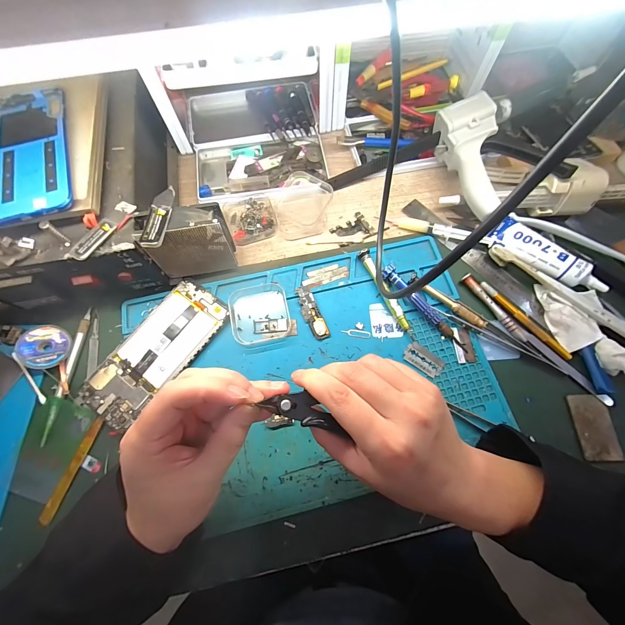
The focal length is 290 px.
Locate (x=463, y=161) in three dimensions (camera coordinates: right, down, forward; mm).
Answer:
(176, -176, 336)

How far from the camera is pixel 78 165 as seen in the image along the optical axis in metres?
0.271

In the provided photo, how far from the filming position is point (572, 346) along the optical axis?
0.310m

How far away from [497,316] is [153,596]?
406 mm

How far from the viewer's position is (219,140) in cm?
40.7

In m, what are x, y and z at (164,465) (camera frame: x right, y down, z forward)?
(-0.091, 0.094, 0.177)

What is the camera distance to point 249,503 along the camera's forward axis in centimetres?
26.5

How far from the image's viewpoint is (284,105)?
1.399ft

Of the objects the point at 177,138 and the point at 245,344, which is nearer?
the point at 245,344

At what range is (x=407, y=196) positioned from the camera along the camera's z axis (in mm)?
392

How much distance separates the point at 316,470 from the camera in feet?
0.901

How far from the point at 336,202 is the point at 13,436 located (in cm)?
44.0

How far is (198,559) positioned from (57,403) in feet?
0.685

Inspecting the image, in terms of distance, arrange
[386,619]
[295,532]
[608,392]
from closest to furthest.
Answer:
1. [295,532]
2. [608,392]
3. [386,619]

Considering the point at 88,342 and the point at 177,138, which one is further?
the point at 177,138

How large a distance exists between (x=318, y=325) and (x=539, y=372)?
23.9 cm

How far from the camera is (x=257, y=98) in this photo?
17.51 inches

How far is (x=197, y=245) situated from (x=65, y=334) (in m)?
0.178

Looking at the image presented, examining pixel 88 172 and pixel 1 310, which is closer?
pixel 88 172

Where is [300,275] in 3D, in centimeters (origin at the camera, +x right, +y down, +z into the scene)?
(-1.5, -4.5, 34.4)

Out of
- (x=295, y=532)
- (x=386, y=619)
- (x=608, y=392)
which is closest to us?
(x=295, y=532)

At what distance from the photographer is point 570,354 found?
12.13 inches

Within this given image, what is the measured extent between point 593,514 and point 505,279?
23.3 centimetres
